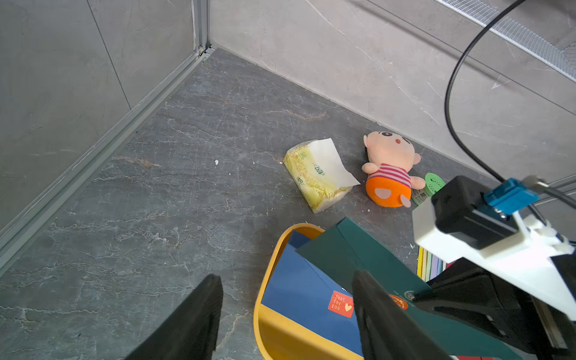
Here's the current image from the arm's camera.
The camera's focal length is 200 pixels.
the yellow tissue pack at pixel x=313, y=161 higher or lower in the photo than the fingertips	higher
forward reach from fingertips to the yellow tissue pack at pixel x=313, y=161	11.9 inches
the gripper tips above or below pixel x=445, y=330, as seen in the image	above
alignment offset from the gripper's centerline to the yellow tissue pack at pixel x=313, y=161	2.0 inches to the right, 3.0 inches down
